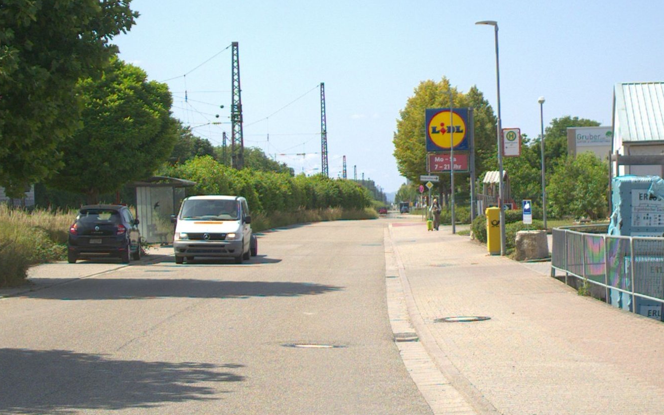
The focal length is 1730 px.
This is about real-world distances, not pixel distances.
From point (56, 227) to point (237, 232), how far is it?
19.3ft

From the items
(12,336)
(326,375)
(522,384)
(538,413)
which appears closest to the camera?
(538,413)

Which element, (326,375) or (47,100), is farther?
(47,100)

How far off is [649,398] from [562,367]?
2.86 metres

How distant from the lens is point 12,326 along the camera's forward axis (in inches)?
904

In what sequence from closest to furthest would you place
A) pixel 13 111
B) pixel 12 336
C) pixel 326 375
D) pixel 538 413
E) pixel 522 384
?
pixel 538 413 < pixel 522 384 < pixel 326 375 < pixel 12 336 < pixel 13 111

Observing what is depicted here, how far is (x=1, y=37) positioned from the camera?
3223 centimetres

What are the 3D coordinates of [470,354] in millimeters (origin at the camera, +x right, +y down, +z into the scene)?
(1470, 1554, 18265)

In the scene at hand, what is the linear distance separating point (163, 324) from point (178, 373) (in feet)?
22.3

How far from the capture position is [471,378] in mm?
15598

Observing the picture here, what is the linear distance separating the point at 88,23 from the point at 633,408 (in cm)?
2188

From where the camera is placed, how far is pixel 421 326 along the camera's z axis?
76.3ft

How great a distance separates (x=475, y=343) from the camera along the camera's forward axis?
1957cm

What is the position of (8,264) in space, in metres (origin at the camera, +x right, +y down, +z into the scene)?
(-6.30, 1.10, 33.62)

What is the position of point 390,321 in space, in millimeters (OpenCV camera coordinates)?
(825, 1591, 24234)

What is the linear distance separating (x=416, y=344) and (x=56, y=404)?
22.7 feet

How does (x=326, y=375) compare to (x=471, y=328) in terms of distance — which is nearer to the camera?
(x=326, y=375)

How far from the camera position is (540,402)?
13.4m

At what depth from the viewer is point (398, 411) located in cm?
1333

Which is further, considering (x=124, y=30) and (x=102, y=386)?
(x=124, y=30)

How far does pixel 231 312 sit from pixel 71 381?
32.9 feet

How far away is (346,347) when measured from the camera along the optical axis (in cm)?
1992

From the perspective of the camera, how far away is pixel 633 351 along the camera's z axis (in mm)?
17685
